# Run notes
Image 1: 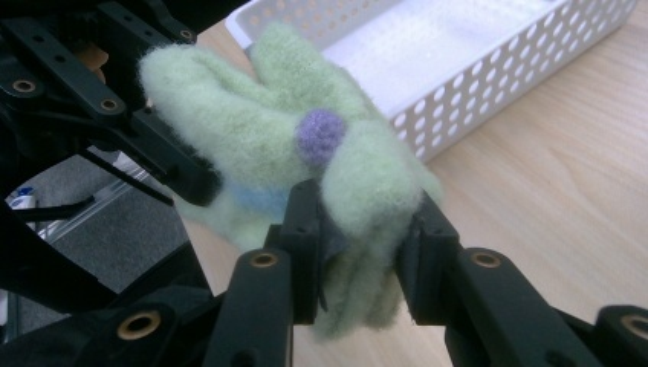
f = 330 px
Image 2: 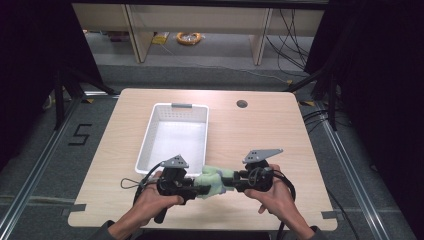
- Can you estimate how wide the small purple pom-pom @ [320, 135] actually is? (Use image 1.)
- 1.3 centimetres
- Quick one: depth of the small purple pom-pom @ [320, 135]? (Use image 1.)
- 9.3 centimetres
